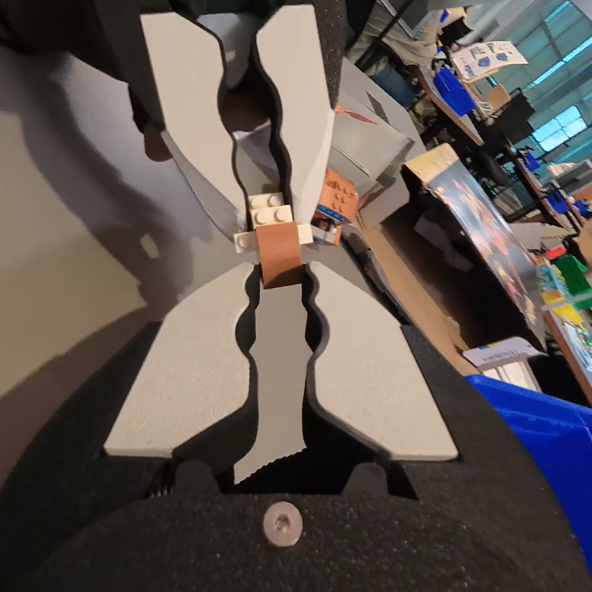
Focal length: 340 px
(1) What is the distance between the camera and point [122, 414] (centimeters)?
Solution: 6.8 centimeters
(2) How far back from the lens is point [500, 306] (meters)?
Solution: 0.496 meters
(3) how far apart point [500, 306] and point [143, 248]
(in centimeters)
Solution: 48.4 centimeters
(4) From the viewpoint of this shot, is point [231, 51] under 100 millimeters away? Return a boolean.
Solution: false
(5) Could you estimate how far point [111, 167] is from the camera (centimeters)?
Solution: 21.7 centimeters
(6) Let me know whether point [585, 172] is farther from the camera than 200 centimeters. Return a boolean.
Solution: true
